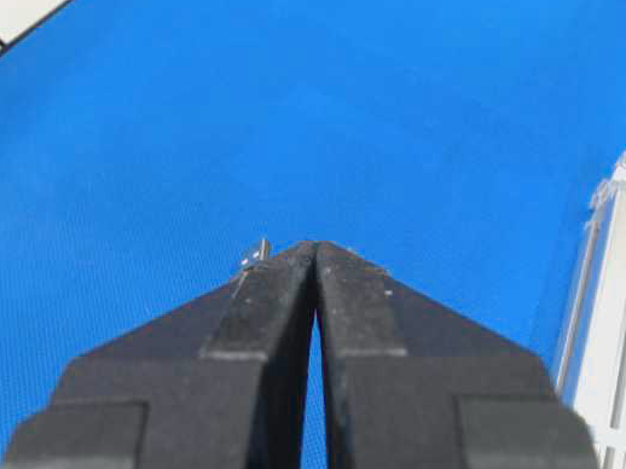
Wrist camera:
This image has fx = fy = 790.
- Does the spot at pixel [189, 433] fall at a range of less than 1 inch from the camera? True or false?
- False.
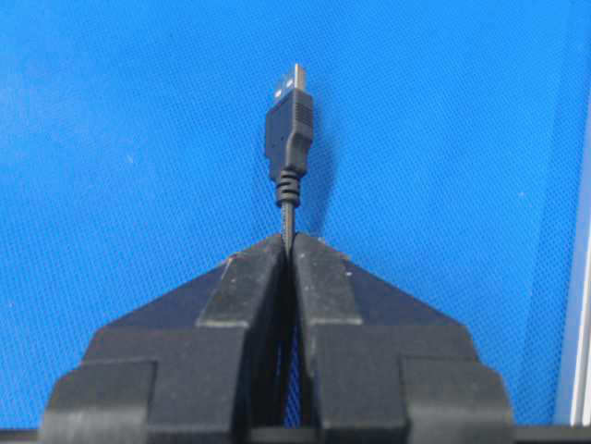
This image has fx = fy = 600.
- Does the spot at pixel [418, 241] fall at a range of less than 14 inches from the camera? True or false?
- True.
